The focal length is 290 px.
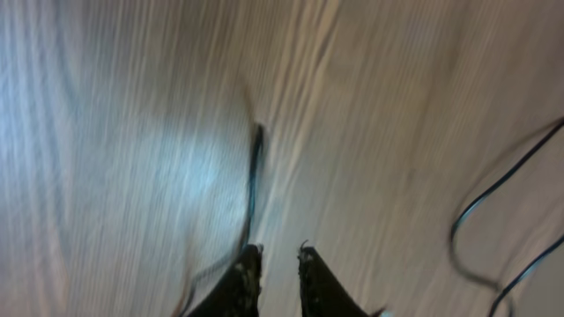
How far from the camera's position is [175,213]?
23.0 centimetres

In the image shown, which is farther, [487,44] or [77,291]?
[487,44]

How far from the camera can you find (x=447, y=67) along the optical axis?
10.26 inches

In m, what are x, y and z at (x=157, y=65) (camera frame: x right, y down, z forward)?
(-0.087, -0.065, 0.197)

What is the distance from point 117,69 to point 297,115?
133mm

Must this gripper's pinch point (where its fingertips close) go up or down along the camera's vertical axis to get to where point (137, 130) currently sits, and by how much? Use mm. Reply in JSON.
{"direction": "up", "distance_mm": 54}

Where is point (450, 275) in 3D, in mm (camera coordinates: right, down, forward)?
(203, 141, 344)

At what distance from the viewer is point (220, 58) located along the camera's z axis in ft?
0.678

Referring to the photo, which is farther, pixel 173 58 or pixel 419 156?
pixel 419 156

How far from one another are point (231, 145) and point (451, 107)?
213 millimetres

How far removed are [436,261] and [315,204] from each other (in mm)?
179

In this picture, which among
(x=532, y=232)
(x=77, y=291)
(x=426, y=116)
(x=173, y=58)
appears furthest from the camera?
(x=532, y=232)

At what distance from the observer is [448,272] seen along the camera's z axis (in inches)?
13.44

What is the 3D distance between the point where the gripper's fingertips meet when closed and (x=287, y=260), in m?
0.187

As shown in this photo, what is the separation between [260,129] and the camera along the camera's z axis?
22.9 centimetres

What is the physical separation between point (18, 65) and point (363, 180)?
269mm

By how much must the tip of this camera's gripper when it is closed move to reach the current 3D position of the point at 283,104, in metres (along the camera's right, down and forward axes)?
(0.001, -0.077, 0.134)

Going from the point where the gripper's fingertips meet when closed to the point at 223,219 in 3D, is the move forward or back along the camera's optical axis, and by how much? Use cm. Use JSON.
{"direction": "forward", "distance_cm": 14.7}

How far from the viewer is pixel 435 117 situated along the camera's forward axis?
27.3cm

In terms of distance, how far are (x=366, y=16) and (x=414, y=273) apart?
277mm

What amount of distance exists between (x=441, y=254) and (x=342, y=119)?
0.701 ft

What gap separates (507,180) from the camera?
1.062 ft

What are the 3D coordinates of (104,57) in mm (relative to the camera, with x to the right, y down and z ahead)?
(-118, -67, 188)

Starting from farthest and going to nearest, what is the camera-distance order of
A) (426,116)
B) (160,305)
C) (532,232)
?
(532,232) > (426,116) > (160,305)

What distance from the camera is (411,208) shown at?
0.970ft

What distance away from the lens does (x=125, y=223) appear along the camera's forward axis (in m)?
0.221

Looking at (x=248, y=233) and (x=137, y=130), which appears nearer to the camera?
(x=137, y=130)
